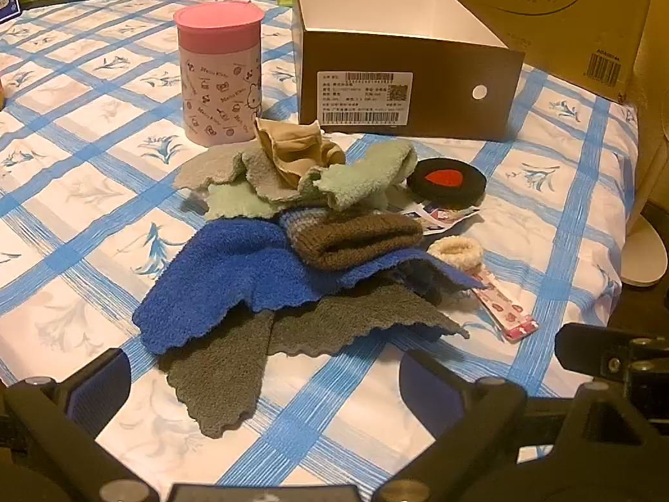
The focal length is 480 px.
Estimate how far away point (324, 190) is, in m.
0.32
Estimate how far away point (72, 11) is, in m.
0.89
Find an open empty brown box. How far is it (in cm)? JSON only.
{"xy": [406, 88], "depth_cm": 47.5}
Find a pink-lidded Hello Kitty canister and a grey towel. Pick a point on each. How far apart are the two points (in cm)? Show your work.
Pink-lidded Hello Kitty canister: at (219, 73), depth ≈ 44.5 cm
Grey towel: at (228, 372), depth ≈ 29.8 cm
Gap in the image plane ≈ 24.6 cm
Depth gap = 44.5 - 29.8 = 14.7 cm
Total distance = √(gap in the image plane² + depth gap²) = √(24.6² + 14.7²) = 28.7 cm
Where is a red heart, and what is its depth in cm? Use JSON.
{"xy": [444, 182], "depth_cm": 44.0}
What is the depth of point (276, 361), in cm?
31.5
